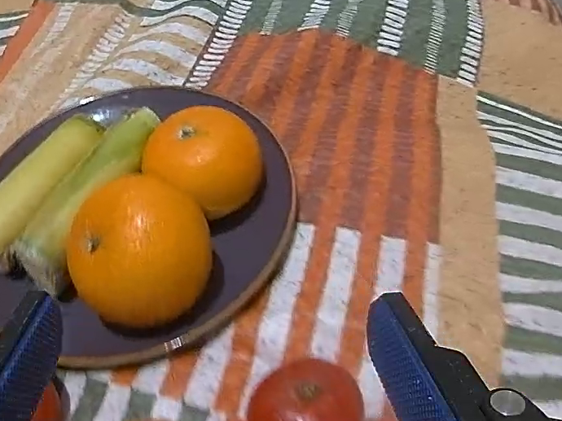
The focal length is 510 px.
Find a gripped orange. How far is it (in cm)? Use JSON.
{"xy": [206, 152], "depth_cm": 24.5}
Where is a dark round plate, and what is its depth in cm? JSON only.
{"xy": [251, 240], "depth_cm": 24.7}
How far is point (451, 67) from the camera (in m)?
0.36
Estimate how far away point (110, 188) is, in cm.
21.9
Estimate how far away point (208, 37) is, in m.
0.40
